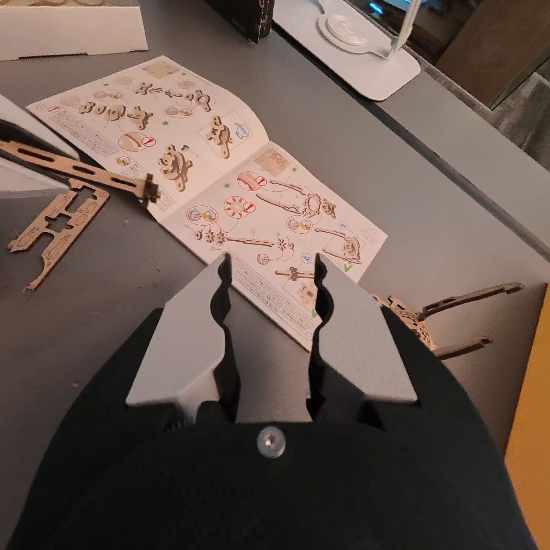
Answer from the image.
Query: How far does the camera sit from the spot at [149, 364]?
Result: Roughly 71 mm
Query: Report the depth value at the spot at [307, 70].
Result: Roughly 305 mm
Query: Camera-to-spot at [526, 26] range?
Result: Roughly 1575 mm
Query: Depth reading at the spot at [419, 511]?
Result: Roughly 41 mm
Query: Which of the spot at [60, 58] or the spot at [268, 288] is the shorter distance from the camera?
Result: The spot at [268, 288]
